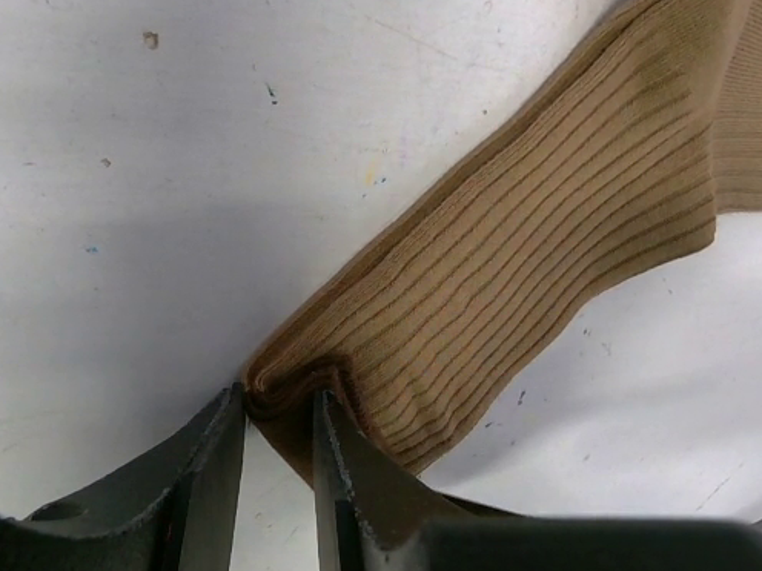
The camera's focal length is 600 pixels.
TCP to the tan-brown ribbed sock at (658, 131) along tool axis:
7 cm
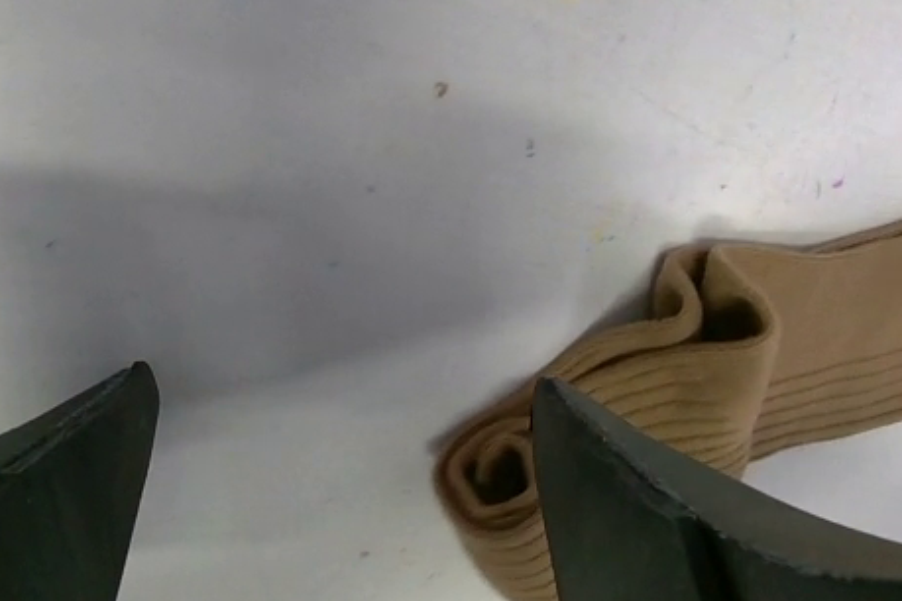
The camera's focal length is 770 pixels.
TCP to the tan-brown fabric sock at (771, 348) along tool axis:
3 cm
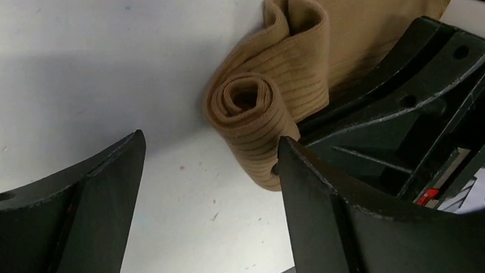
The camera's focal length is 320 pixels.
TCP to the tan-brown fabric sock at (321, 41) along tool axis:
4 cm
